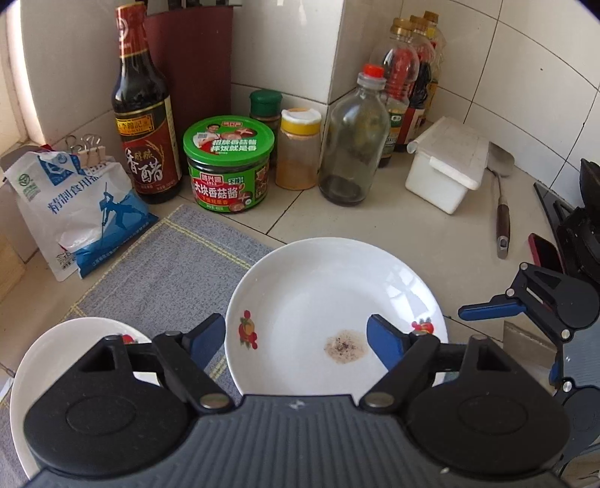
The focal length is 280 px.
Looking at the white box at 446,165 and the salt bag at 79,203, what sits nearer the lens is the salt bag.
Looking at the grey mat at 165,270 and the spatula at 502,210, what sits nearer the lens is the grey mat.
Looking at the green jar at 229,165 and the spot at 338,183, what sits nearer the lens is the green jar at 229,165.
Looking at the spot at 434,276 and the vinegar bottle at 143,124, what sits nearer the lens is the vinegar bottle at 143,124.
